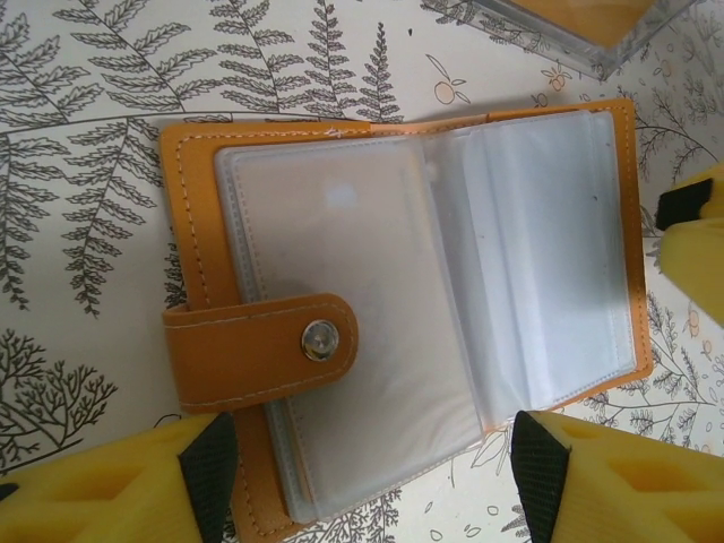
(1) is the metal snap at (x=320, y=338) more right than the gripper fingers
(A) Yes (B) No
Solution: (B) No
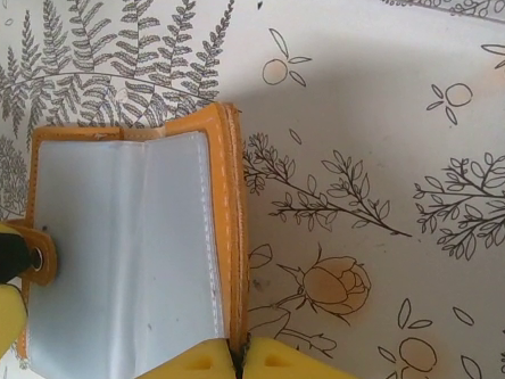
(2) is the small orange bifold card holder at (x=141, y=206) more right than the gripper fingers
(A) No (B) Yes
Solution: (A) No
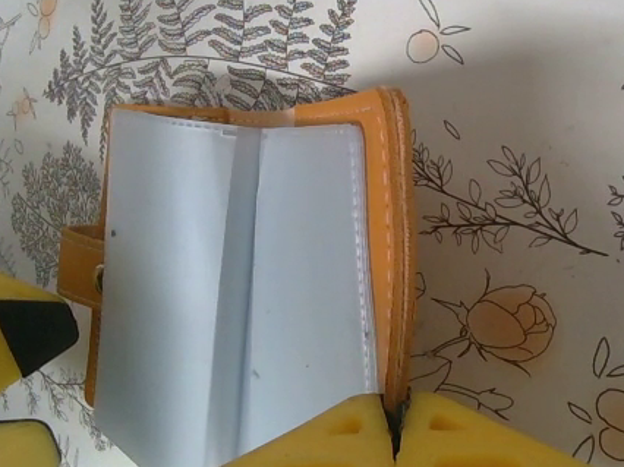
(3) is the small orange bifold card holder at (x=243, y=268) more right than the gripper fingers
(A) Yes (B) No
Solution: (B) No
